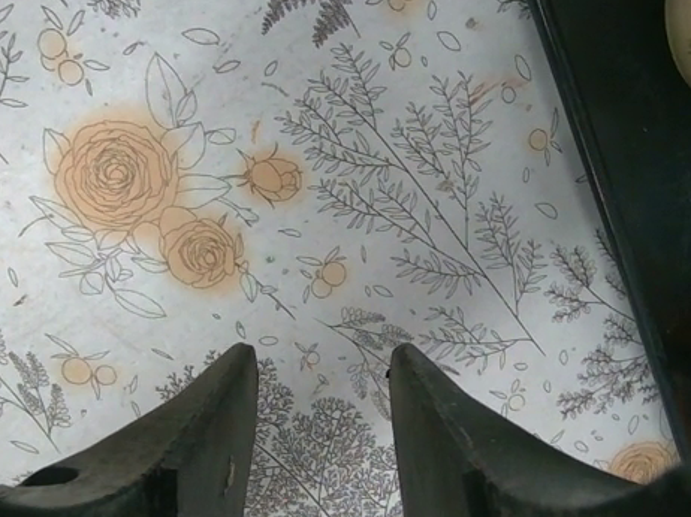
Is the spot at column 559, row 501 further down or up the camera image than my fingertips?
Down.
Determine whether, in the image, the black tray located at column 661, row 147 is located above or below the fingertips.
Above.
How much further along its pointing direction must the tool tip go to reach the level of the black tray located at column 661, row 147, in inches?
Roughly 5.2 inches.
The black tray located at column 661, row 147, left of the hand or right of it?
Right.
